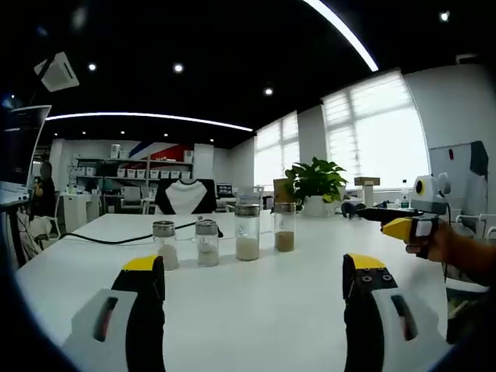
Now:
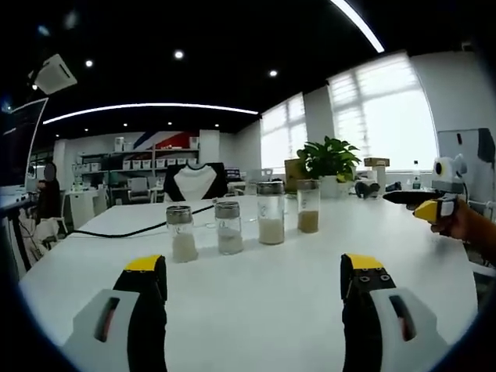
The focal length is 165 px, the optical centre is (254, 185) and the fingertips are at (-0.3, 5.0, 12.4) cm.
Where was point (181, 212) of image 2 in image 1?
[165, 227]
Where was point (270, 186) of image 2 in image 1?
[246, 209]
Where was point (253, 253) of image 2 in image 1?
[229, 267]
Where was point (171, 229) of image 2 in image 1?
[157, 240]
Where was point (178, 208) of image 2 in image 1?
[163, 223]
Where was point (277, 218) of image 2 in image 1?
[252, 237]
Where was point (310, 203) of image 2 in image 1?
[287, 224]
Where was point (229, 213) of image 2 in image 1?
[208, 230]
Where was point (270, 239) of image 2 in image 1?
[245, 255]
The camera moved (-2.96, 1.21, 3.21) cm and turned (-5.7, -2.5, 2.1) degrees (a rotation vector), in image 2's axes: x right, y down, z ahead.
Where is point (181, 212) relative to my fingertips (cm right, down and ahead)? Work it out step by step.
In image 1: (165, 227)
Lens distortion: too large to triangulate
Estimated depth ≈ 23.2 cm
Right of the camera ≈ -11.2 cm
Down from the camera ≈ 4.2 cm
From the fingertips = (right, down, depth) - fingertips = (-11.2, 4.2, 23.2) - (-0.3, 5.0, 12.4) = (-10.9, -0.8, 10.8) cm
Between the fingers? no
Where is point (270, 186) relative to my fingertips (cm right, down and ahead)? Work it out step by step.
In image 1: (246, 209)
Lens distortion: small
With the camera's turn undone = (246, 209) rotated by (5.7, 2.5, -2.1) degrees = (254, 193)
Parallax in x = 254 - 270 = -16 px
Pixels from centre = 254 - 254 = 0 px
Depth = (focal length · move right - pixels from centre · move ahead) / parallax = (165 · (-2.96) - 0 · 3.21) / (-16) = (-488.4 - 0) / (-16) = -488.4 / (-16) = 30.5 cm
Right of the camera = (x - centre x) · depth / focal length = (270 - 254) · 30.5 / 165 = 3.0 cm
Down from the camera = (y - centre y) · depth / focal length = (186 - 185) · 30.5 / 165 = 0.2 cm
From the fingertips = (right, down, depth) - fingertips = (3.0, 0.2, 30.5) - (-0.3, 5.0, 12.4) = (3.3, -4.8, 18.1) cm
Between the fingers? no
